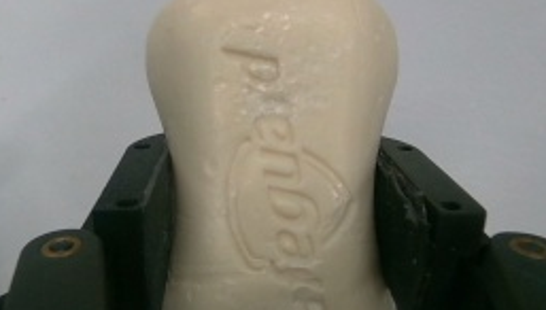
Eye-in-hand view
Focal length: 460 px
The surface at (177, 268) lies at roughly 8 cm from the camera.
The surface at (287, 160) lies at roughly 8 cm from the camera.
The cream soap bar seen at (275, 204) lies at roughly 8 cm from the camera.
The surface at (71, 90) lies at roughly 21 cm from the camera.
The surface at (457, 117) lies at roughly 21 cm from the camera.
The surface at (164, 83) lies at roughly 9 cm from the camera.
